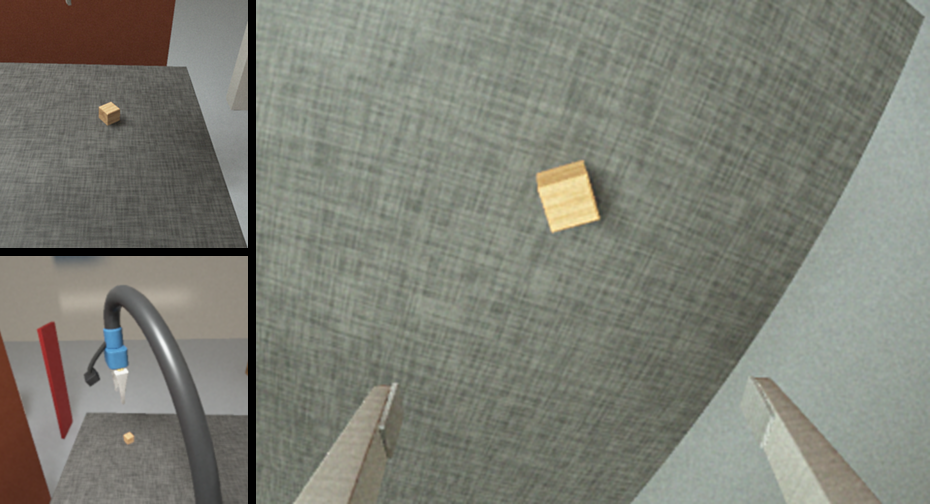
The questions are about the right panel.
[INFO] end effector approach distance the cube: 18 cm
